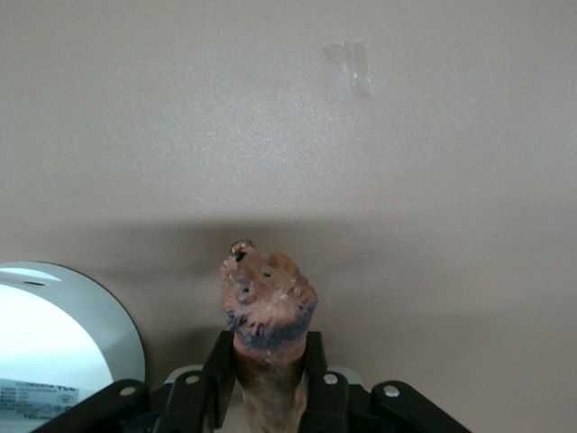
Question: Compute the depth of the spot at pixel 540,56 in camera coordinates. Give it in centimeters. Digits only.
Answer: 18.9

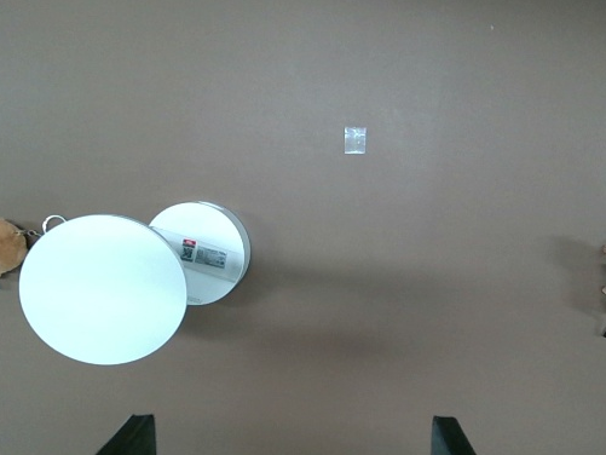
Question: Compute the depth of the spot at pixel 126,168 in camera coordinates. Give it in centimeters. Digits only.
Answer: 56.2

